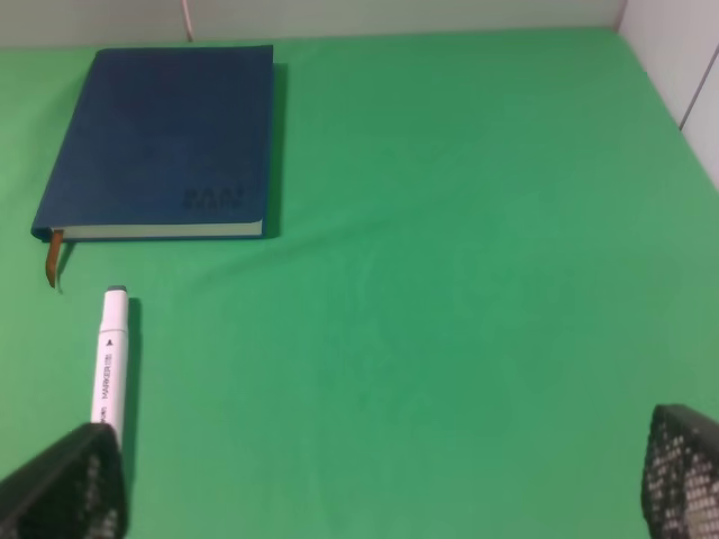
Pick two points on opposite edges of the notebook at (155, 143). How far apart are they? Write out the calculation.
Physical size: about 15.6 cm
Edge pixels: (62, 145), (269, 142)
Apparent size = sqrt((269 - 62)^2 + (145 - 142)^2) = 207 px
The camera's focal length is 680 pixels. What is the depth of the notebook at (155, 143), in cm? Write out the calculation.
Depth = focal length * physical size / apparent size = 680 * 15.6 / 207 = 51.2 cm
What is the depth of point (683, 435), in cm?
10.2
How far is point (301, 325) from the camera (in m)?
0.44
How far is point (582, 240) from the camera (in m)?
0.49
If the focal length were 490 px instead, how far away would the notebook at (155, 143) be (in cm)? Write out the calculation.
Depth = focal length * physical size / apparent size = 490 * 15.6 / 207 = 36.9 cm
